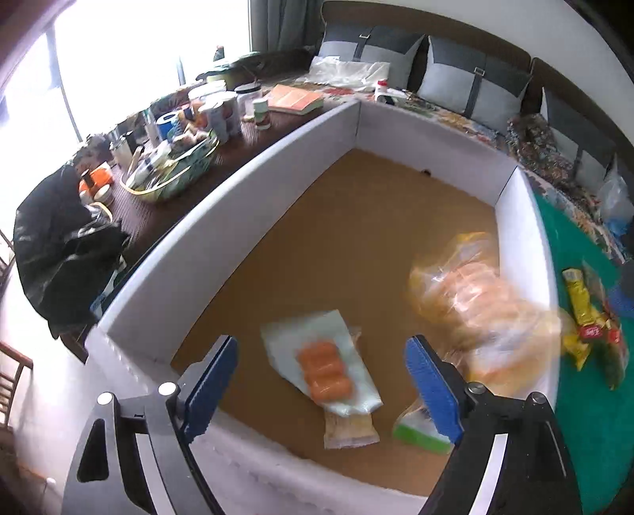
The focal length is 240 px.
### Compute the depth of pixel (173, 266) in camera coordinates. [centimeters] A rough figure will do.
It's 16 cm away.

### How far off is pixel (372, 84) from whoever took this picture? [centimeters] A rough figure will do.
88 cm, roughly.

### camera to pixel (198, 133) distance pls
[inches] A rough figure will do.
18 in from the camera.

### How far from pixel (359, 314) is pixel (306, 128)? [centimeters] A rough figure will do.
Around 22 cm.

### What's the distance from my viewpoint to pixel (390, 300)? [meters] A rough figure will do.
That's 0.24 m.

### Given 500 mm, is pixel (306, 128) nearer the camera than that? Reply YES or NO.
YES

